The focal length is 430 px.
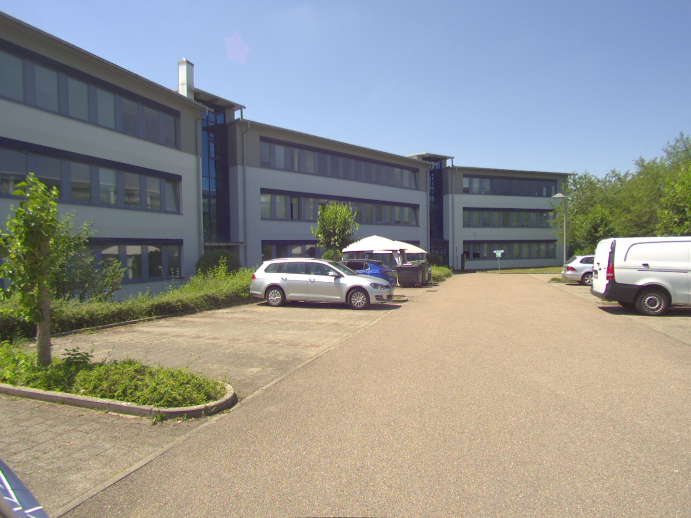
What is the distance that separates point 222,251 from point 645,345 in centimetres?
1870

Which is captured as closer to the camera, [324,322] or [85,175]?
[324,322]

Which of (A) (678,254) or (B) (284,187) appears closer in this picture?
(A) (678,254)

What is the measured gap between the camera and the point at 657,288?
10.3 m

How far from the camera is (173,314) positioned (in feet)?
35.8

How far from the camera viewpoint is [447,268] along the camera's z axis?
112 ft

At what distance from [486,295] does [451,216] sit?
2681 cm

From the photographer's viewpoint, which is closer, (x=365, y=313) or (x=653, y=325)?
(x=653, y=325)

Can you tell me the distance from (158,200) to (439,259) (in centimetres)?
2387

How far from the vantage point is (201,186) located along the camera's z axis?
2354cm

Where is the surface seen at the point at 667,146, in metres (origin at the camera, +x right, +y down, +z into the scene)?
(21.87, -7.40, 29.57)

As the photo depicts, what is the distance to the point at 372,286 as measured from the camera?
1235 centimetres

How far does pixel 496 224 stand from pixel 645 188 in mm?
16102

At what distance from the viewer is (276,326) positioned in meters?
9.33

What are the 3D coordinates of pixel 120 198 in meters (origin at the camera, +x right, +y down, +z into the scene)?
(-9.88, -2.56, 18.76)

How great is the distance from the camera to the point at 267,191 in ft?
90.0

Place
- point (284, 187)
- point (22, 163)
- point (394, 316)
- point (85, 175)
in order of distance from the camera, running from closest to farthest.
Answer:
point (394, 316) < point (22, 163) < point (85, 175) < point (284, 187)

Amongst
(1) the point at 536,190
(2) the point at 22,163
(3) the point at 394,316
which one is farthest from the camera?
(1) the point at 536,190

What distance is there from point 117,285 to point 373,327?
664cm

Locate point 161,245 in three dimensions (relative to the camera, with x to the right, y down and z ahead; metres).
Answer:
(-8.95, -0.65, 20.86)

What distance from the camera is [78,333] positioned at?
822 cm

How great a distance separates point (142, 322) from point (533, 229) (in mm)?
43708

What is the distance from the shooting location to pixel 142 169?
19710 millimetres
